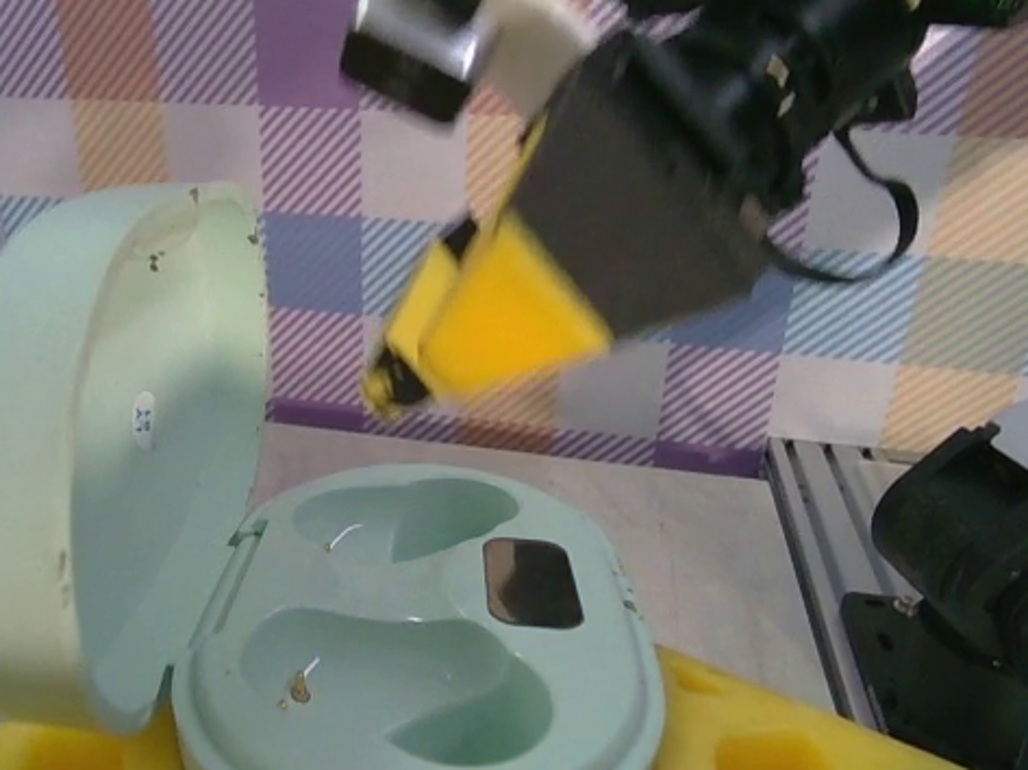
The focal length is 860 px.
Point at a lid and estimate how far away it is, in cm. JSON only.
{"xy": [103, 418], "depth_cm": 7.2}
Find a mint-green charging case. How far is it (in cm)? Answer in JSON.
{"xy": [400, 657], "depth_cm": 6.7}
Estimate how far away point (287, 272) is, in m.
0.76
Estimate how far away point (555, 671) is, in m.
0.06
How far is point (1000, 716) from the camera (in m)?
0.38
